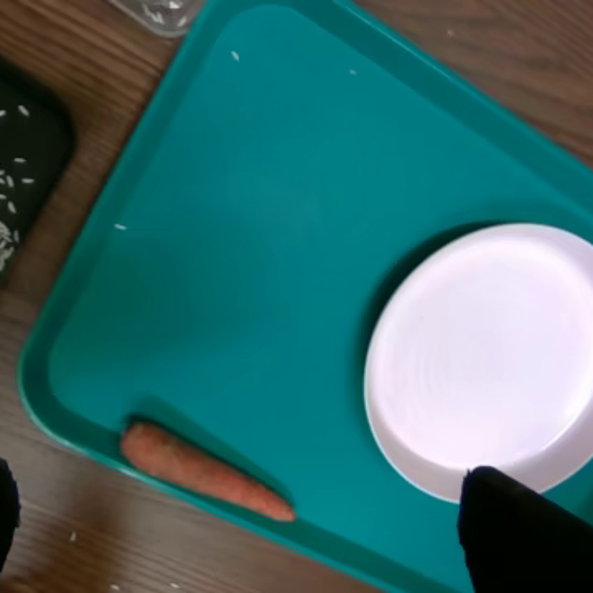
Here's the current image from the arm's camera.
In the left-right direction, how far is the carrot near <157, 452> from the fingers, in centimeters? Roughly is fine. Left by 5 centimeters
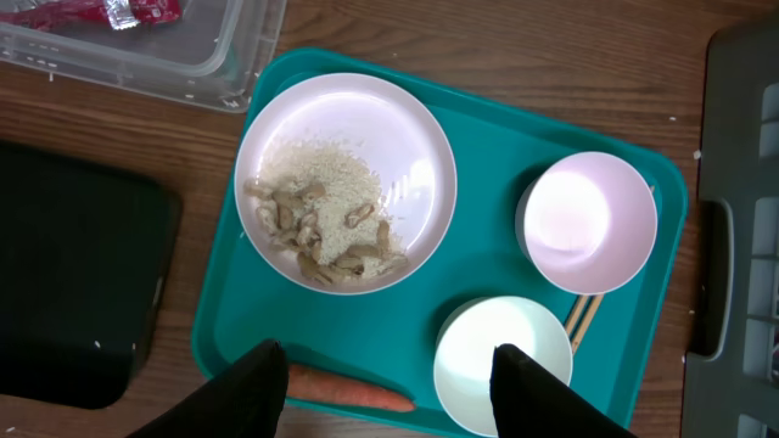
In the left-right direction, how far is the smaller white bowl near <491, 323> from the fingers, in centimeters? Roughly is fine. Right by 9 centimeters
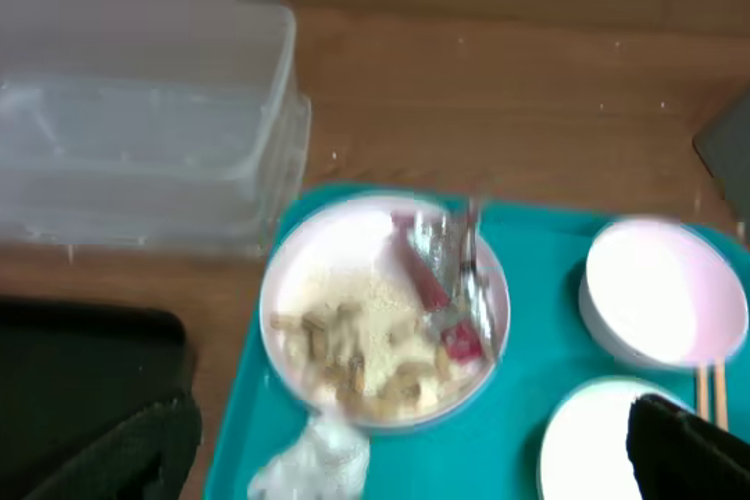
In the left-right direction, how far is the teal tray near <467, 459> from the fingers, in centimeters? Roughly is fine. Right by 4 centimeters
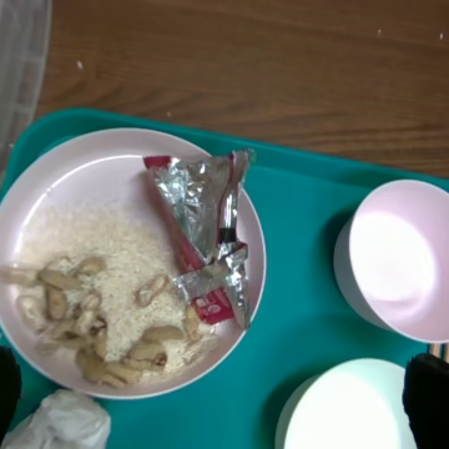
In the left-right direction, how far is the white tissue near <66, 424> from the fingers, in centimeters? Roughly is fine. Left by 8 centimeters
